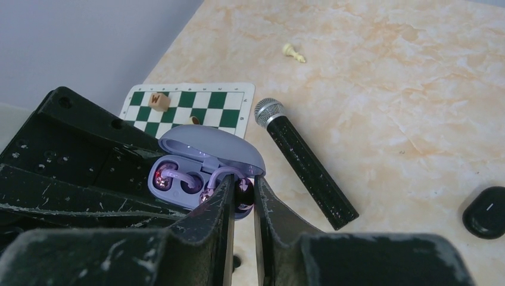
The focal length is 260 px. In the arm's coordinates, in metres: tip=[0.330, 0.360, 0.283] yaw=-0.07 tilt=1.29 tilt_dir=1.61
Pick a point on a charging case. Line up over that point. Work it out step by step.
Charging case: pixel (204, 149)
Spot straight below the gripper: (245, 180)
Offset right in the image ≈ -0.015 m
Offset up in the image ≈ 0.014 m
Image right, in the arm's axes = (cos(yaw), sin(yaw)) = (cos(-0.07), sin(-0.07)) = (0.998, -0.070)
Image up, in the arm's axes = (-sin(yaw), cos(yaw)) = (0.070, 0.998)
Move = offset right × image right + offset up × image up = -0.015 × (0.998, -0.070) + 0.014 × (0.070, 0.998) = (-0.014, 0.015) m
Goal = tip + move = (0.330, 0.360) + (-0.014, 0.015) = (0.316, 0.375) m
Length of the move = √((-0.014)² + 0.015²) = 0.021 m
Lined up before moving (within 0.02 m)? 0.021 ≥ 0.02, so no
